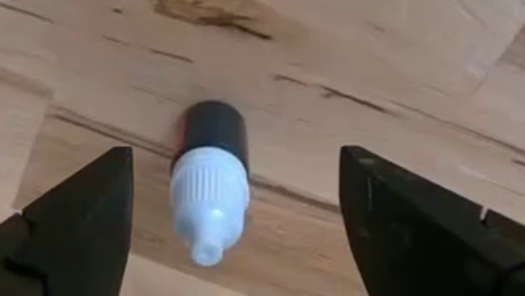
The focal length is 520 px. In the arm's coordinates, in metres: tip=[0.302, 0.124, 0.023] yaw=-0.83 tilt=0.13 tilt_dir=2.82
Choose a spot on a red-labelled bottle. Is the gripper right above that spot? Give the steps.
Red-labelled bottle: at (209, 177)
Where the gripper would land: (243, 153)
Offset right in the picture ~ -0.007 m
Offset up in the picture ~ -0.003 m
Picture right, in the arm's axes = (cos(yaw), sin(yaw)) = (cos(-0.83), sin(-0.83)) = (0.675, -0.738)
Picture up, in the arm's axes = (-sin(yaw), cos(yaw)) = (0.738, 0.675)
Move = offset right * picture right + offset up * picture up = -0.007 * (0.675, -0.738) + (-0.003) * (0.738, 0.675) = (-0.007, 0.003) m
New position = tip + move = (0.302, 0.124) + (-0.007, 0.003) = (0.295, 0.127) m
Distance to move = sqrt((-0.007)**2 + 0.003**2) = 0.008 m
Lined up (within 0.02 m)? 0.008 < 0.02, so yes
